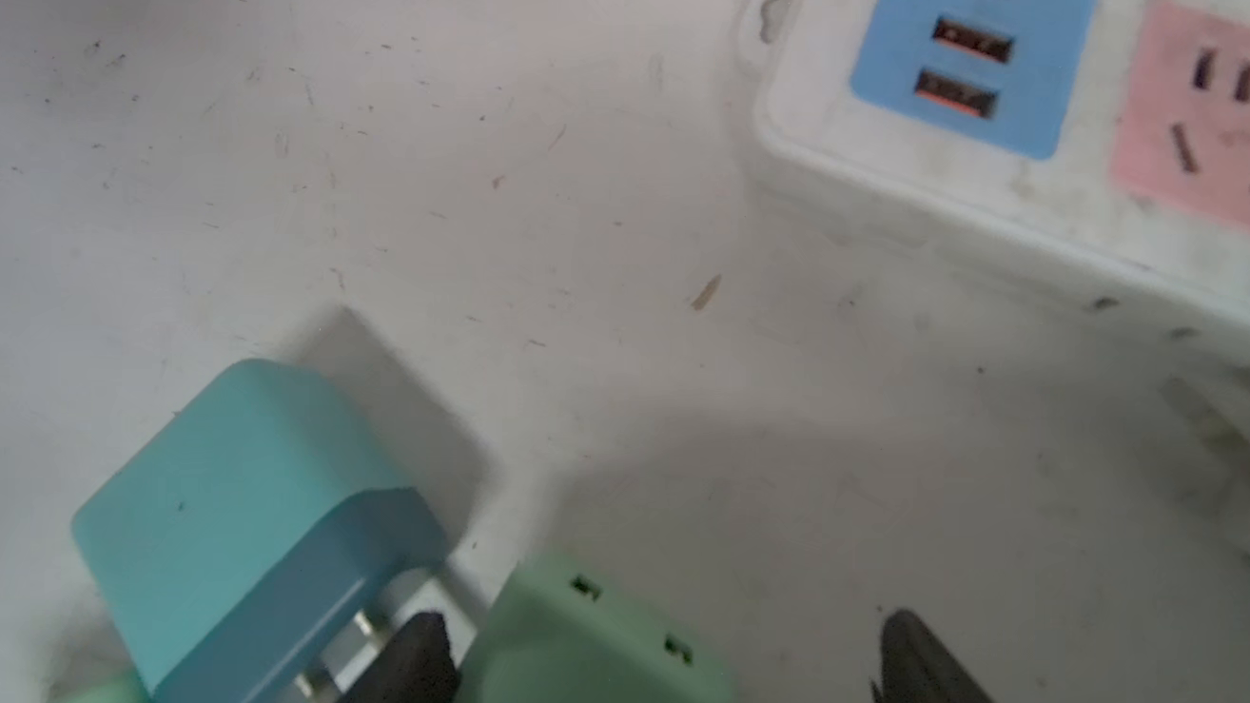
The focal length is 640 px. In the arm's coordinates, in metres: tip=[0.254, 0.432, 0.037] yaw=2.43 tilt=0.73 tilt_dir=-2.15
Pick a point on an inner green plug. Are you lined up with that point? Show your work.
Inner green plug: at (595, 685)
Where the gripper would land if lowered straight down: (661, 640)
Gap right in the image ≈ -0.010 m
Gap up in the image ≈ -0.004 m
Image right, in the arm's axes = (cos(yaw), sin(yaw)) = (cos(2.43), sin(2.43)) = (-0.757, 0.653)
Image up, in the arm's axes = (-sin(yaw), cos(yaw)) = (-0.653, -0.757)
Move = gap right * image right + gap up * image up = -0.010 * (-0.757, 0.653) + (-0.004) * (-0.653, -0.757) = (0.010, -0.004) m
New position = tip + move = (0.254, 0.432) + (0.010, -0.004) = (0.264, 0.428) m
Distance to move = sqrt(0.010^2 + (-0.004)^2) = 0.011 m
Lined up (within 0.02 m)? 0.011 < 0.02, so yes
